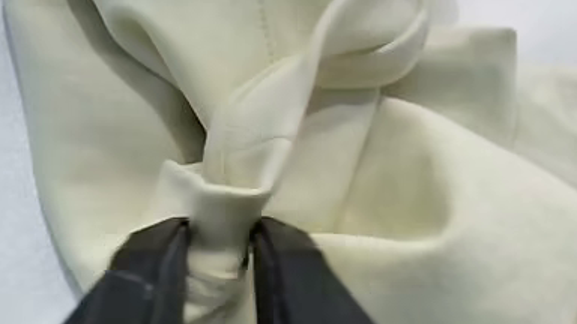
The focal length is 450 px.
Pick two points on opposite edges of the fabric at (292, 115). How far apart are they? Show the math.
Physical size: about 14.8 cm
Edge pixels: (39, 185), (514, 55)
Size in the image = sqrt((514 - 39)^2 + (185 - 55)^2) = 492 px
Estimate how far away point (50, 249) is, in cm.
12.2
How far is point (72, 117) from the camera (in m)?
0.122
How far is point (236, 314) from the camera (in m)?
0.097
